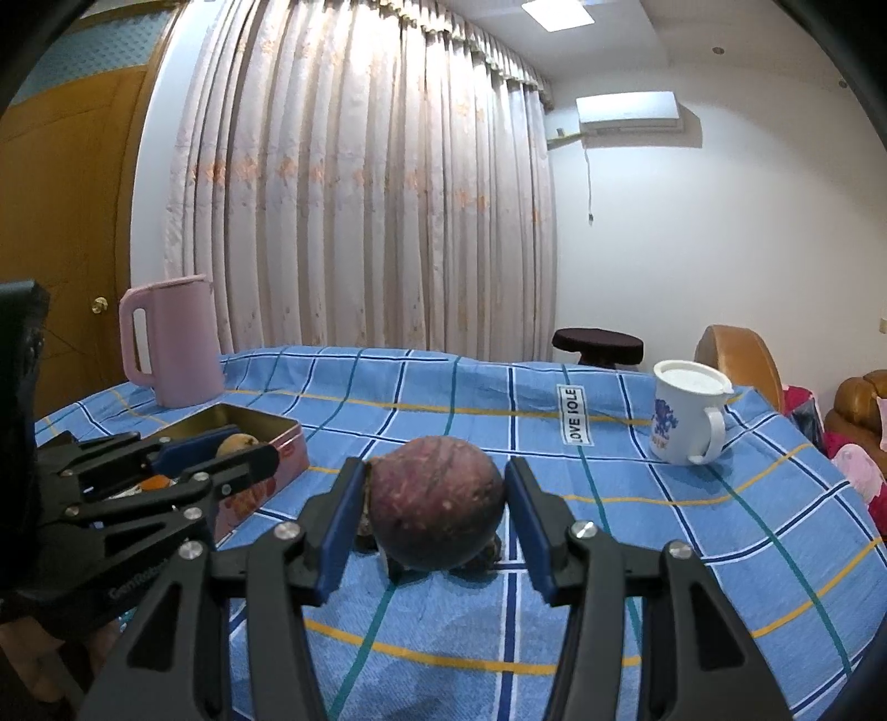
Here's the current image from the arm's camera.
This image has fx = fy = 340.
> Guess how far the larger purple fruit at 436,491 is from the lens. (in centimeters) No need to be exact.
10 centimeters.
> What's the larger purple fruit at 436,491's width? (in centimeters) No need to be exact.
4 centimeters.
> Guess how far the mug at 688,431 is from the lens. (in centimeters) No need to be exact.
28 centimeters.
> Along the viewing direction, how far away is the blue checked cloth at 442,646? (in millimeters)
141 millimeters.
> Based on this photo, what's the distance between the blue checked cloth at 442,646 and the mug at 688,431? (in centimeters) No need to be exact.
31 centimeters.
